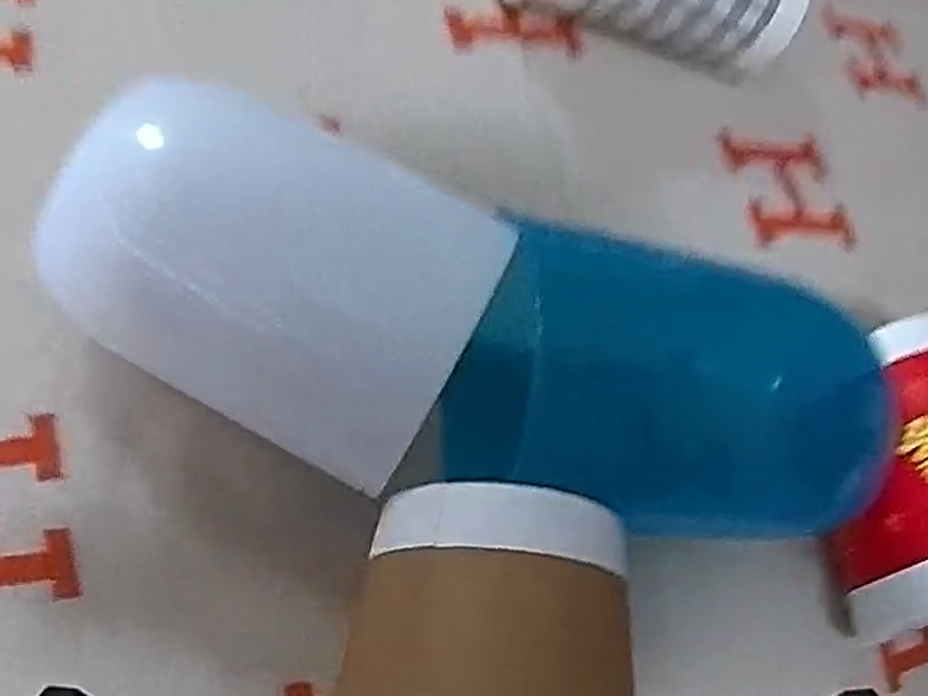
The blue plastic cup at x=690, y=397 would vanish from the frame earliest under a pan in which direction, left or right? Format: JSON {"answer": "left"}
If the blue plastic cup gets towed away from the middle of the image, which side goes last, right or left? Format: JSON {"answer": "left"}
